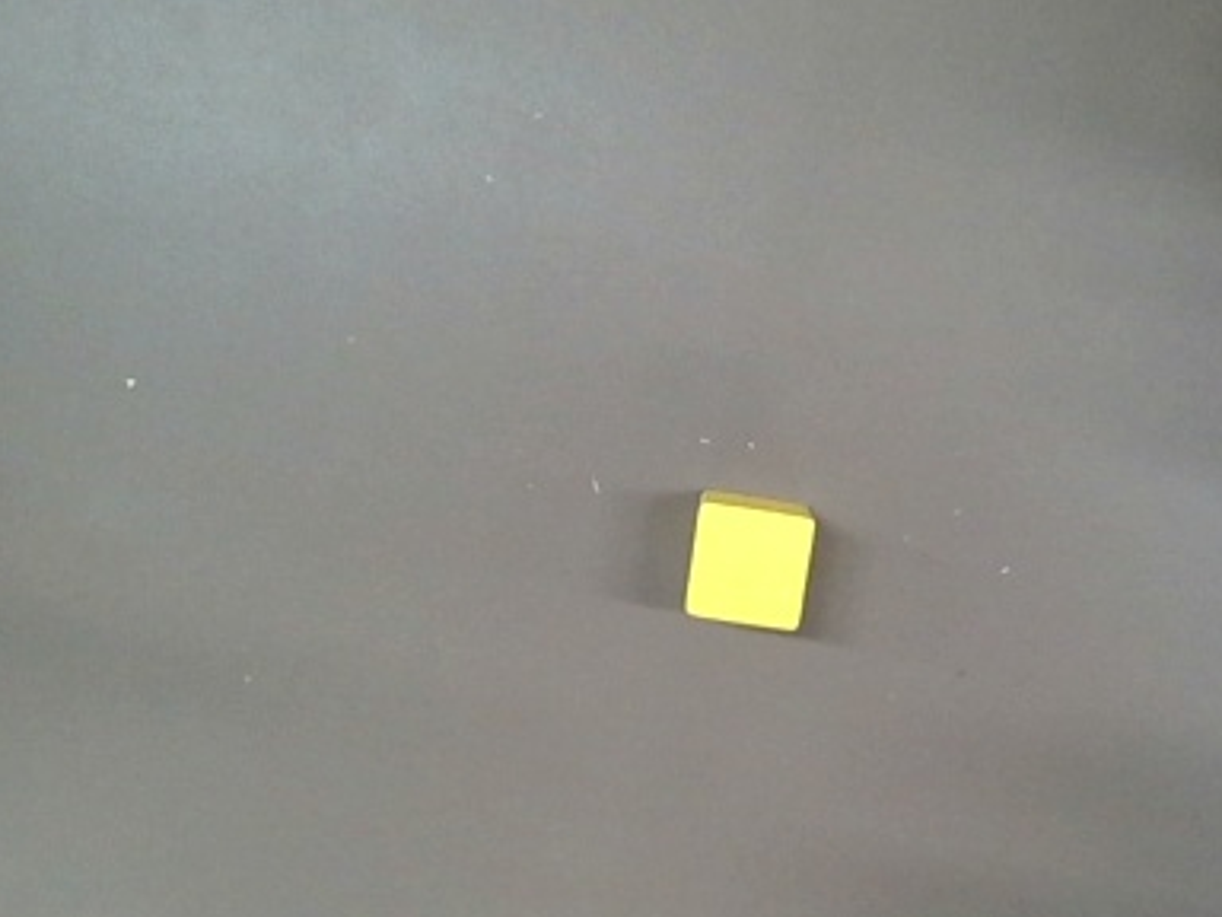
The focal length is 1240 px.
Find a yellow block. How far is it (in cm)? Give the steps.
Pixel: (749, 552)
Opposite edges: (742, 625), (760, 499)
Apparent size = √((760 − 742)² + (625 − 499)²) = 127 px
Actual size ≈ 5.4 cm
Distance = focal length × actual size / apparent size = 1240 × 5.4 / 127 = 52.7 cm
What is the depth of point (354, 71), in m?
0.536
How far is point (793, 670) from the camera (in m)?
0.581
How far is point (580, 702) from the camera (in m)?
0.587
